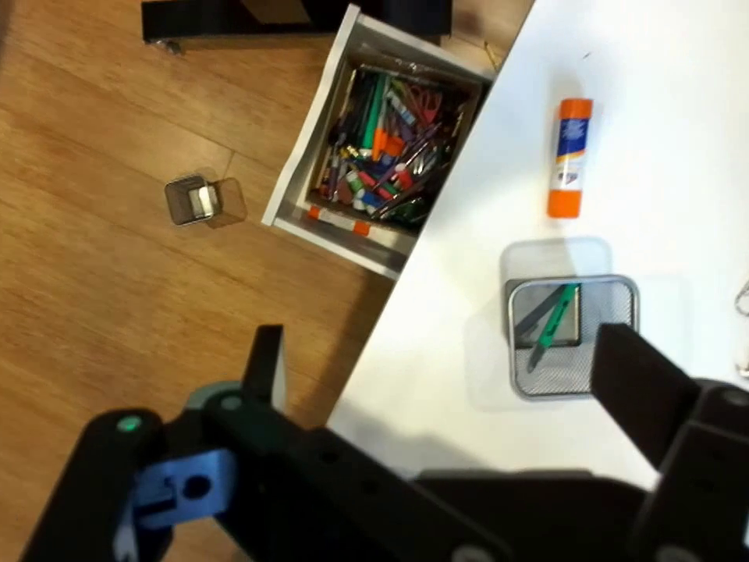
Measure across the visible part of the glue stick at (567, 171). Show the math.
Actual span: about 10.6 cm
Edge pixels: (562, 219), (576, 99)
Span in the image = sqrt((576 - 562)^2 + (219 - 99)^2) = 121 px
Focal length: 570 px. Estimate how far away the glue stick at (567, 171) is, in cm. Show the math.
Depth = focal length * actual span / span in the image = 570 * 10.6 / 121 = 49.9 cm
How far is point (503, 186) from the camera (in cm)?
54.7
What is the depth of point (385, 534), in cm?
7.3
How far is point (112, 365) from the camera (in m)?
1.454
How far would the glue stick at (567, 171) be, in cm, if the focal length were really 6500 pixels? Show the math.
Depth = focal length * actual span / span in the image = 6500 * 10.6 / 121 = 569.4 cm
